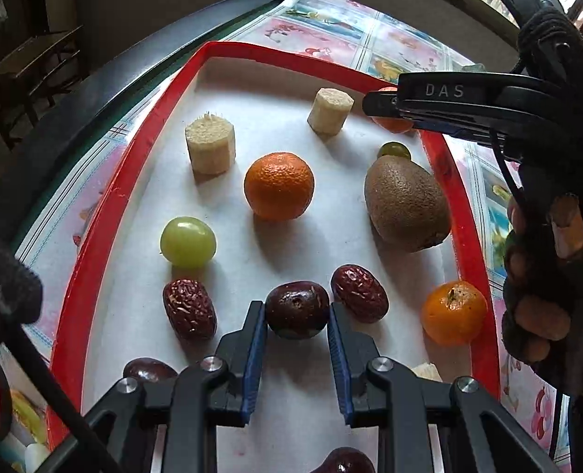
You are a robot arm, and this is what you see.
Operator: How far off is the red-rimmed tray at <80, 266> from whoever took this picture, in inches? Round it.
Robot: The red-rimmed tray at <80, 266> sits about 4in away.
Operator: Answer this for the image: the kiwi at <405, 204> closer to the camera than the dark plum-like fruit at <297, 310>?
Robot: No
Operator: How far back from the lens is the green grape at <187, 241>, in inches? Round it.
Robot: It's about 5in away.
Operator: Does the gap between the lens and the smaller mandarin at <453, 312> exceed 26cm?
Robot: No
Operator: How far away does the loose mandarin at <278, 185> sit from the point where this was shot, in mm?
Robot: It's 133mm away.
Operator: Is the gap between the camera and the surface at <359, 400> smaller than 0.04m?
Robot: No
